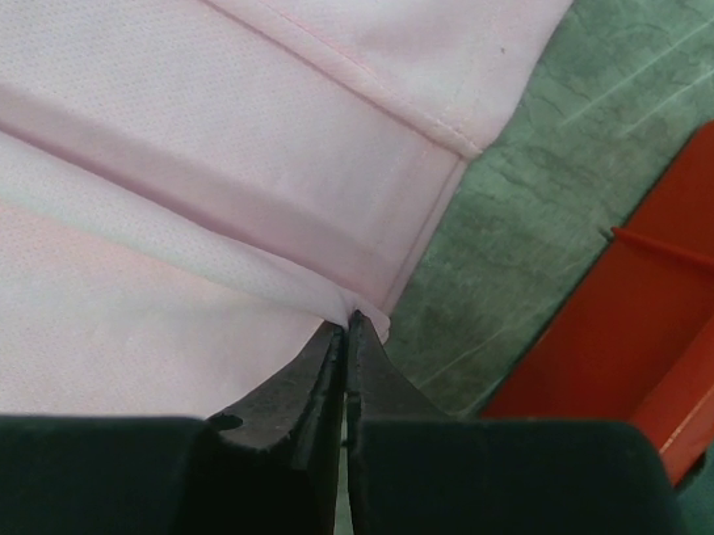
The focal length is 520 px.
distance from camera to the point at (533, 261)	19.1 cm.
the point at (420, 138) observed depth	16.4 cm.
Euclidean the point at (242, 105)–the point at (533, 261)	11.6 cm.
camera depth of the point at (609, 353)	16.3 cm.
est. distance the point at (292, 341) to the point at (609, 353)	10.3 cm.
